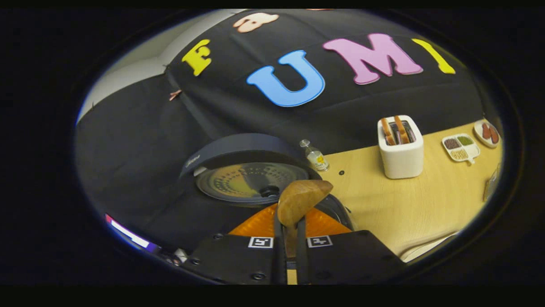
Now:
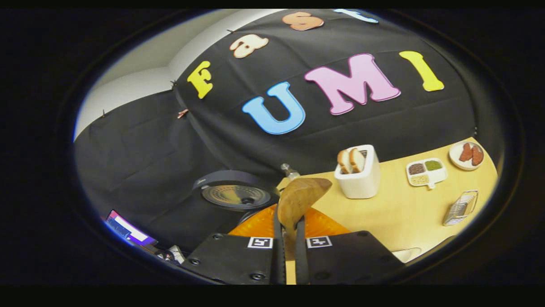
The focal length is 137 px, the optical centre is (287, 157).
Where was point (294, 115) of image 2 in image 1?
[311, 84]
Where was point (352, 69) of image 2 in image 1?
[373, 43]
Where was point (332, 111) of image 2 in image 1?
[357, 80]
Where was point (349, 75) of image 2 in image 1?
[371, 47]
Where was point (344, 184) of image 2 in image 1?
[392, 158]
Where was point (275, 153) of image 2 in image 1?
[287, 129]
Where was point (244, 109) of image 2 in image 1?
[249, 80]
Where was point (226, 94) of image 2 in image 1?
[227, 67]
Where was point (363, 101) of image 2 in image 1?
[389, 72]
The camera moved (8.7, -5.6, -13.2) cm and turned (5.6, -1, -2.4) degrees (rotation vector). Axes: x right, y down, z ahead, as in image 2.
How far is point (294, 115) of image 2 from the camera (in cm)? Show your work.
In image 1: (311, 84)
Lens distortion: too large to triangulate
Depth ≈ 61.1 cm
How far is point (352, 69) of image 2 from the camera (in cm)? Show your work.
In image 1: (373, 43)
Lens distortion: too large to triangulate
Depth ≈ 36.5 cm
